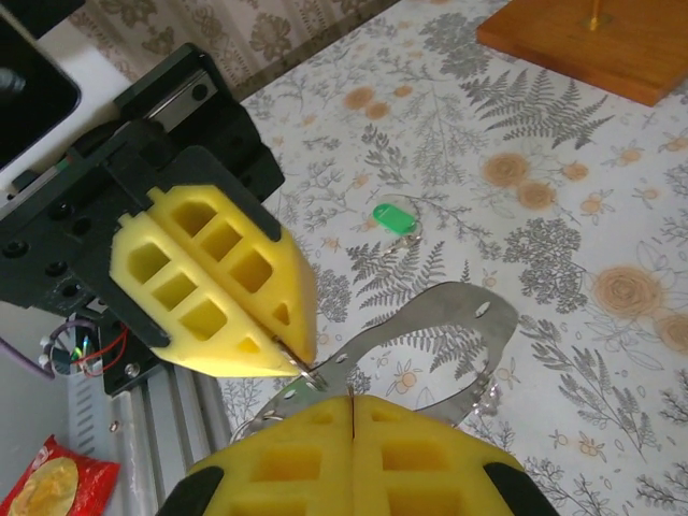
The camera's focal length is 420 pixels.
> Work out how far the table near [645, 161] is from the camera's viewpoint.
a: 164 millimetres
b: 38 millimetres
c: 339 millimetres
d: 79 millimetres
c
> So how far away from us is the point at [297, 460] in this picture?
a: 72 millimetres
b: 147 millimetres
a
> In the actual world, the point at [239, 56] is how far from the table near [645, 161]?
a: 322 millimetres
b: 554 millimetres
b
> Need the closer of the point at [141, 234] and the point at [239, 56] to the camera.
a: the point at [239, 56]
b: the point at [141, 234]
b
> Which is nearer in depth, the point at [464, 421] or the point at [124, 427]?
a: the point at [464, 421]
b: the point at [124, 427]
a
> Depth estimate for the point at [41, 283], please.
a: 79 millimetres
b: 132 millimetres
b
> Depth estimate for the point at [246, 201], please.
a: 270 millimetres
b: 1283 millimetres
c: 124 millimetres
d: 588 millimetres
c
